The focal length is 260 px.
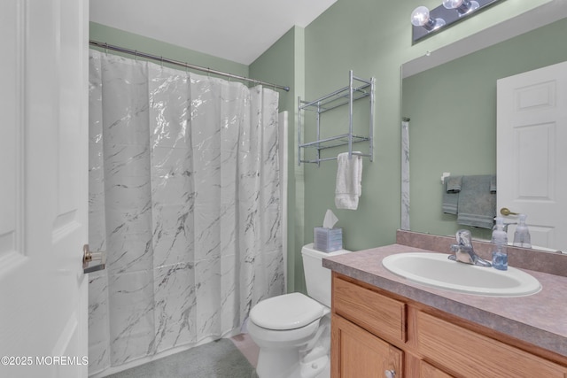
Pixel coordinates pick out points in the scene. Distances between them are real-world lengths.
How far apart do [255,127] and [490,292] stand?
5.83 ft

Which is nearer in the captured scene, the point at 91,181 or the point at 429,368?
the point at 429,368

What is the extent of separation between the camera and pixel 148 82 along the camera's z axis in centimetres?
173

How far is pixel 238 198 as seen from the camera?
6.82 ft

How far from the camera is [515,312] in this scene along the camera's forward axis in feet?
2.15

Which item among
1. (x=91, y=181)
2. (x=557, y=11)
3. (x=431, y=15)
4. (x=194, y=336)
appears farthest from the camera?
(x=194, y=336)

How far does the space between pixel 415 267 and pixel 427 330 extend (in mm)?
384

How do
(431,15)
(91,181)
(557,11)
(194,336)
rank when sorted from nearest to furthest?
(557,11)
(431,15)
(91,181)
(194,336)

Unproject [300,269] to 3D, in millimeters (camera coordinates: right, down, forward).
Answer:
(142, 661, 2162)

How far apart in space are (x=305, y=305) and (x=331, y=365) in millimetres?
439

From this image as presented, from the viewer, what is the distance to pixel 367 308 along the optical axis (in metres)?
0.98

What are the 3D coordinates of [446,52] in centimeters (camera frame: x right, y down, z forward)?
(78, -65, 126)

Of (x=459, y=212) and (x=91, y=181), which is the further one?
(x=91, y=181)

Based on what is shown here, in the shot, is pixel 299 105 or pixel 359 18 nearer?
pixel 359 18

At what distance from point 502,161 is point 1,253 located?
1447mm

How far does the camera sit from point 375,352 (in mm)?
948

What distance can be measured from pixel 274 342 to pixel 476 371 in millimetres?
912

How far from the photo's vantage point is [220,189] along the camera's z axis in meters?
1.99

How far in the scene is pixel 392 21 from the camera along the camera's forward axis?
148 centimetres

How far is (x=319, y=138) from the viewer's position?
2025 mm

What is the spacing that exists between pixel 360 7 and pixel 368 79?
48cm

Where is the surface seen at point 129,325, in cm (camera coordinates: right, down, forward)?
(-101, 89, 173)

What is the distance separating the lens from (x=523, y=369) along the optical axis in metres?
0.62
